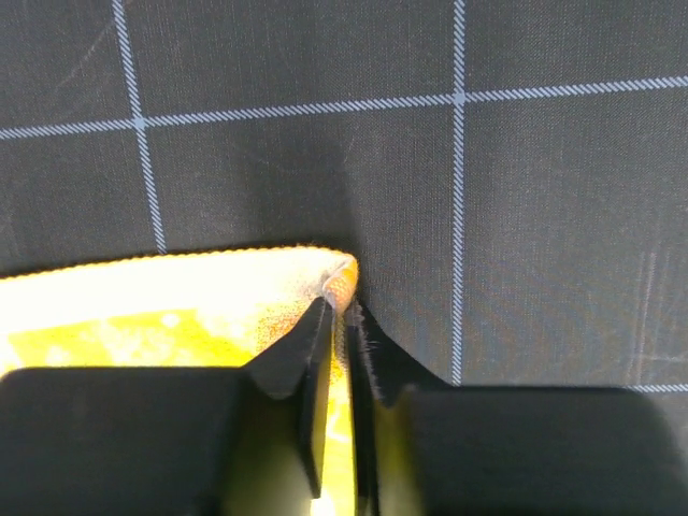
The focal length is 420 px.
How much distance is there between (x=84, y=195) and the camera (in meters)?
0.146

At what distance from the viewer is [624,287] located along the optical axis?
0.146 meters

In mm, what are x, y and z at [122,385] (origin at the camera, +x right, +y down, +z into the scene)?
(-18, 10, 33)

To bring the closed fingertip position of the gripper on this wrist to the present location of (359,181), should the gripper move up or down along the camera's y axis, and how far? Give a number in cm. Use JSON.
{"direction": "up", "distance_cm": 4.3}

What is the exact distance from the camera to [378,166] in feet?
0.456

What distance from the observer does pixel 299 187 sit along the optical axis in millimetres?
142

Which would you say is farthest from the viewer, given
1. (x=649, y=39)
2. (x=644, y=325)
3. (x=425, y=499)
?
(x=644, y=325)

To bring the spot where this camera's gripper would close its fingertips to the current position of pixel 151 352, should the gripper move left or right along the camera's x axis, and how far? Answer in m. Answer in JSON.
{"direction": "left", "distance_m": 0.071}

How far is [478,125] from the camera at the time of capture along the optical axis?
134 mm

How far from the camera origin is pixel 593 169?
0.446 ft

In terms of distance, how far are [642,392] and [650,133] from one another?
0.310 ft

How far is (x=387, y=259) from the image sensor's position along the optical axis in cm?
14.8

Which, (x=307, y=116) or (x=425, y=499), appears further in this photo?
(x=307, y=116)

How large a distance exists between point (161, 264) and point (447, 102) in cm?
11.2

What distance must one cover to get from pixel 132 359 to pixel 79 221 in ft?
0.180

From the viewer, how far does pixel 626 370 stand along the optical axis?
0.509 ft

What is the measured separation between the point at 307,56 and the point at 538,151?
0.079 meters

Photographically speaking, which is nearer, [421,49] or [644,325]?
[421,49]

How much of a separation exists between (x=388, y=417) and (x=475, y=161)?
0.361 feet

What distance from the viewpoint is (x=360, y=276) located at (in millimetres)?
150

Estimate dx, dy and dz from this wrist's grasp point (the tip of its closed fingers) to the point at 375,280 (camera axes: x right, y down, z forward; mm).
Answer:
(13, -10, 1)

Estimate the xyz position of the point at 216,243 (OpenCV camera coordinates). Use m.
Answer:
(-0.046, -0.005, 0.149)

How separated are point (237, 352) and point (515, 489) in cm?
14.1

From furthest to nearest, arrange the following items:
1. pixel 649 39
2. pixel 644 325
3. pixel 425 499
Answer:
pixel 644 325
pixel 649 39
pixel 425 499

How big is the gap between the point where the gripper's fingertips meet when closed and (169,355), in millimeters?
68

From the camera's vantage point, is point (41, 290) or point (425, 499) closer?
point (425, 499)

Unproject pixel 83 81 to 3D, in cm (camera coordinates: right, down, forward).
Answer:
(-8.5, -5.7, 13.6)
